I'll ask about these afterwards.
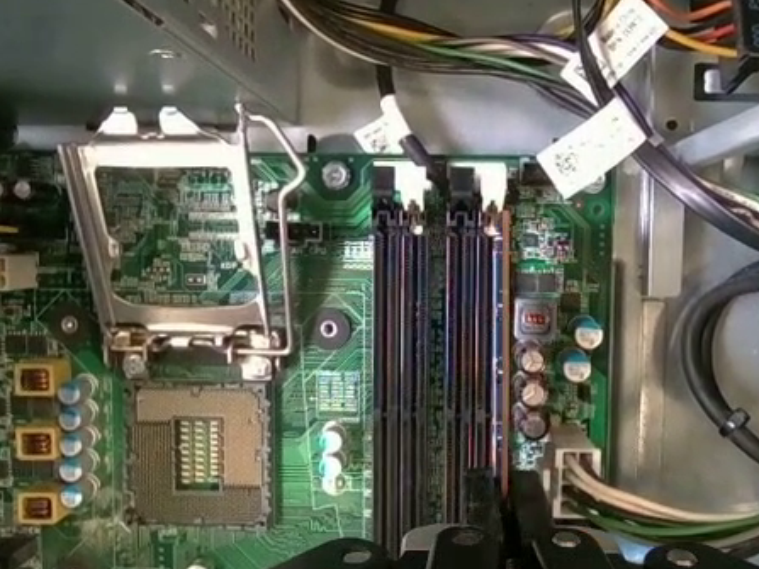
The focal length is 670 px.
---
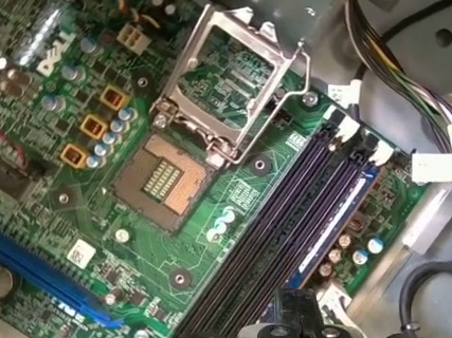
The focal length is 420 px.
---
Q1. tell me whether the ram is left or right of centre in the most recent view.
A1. right

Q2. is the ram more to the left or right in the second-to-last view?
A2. right

